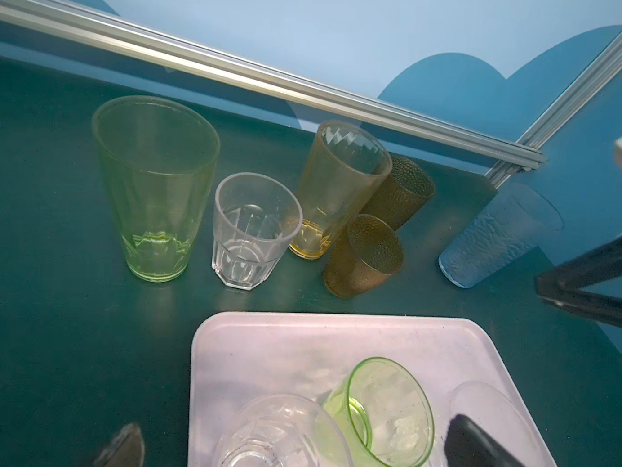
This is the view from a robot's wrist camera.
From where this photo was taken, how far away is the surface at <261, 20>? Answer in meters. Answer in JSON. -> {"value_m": 0.439}
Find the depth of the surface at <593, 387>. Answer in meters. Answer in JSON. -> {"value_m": 0.454}
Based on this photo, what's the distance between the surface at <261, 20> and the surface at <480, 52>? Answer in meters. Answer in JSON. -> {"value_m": 0.374}
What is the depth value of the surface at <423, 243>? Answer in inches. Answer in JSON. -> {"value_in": 19.3}
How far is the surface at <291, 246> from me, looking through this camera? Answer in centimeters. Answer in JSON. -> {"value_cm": 36.5}
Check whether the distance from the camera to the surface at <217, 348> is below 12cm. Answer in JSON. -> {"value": false}
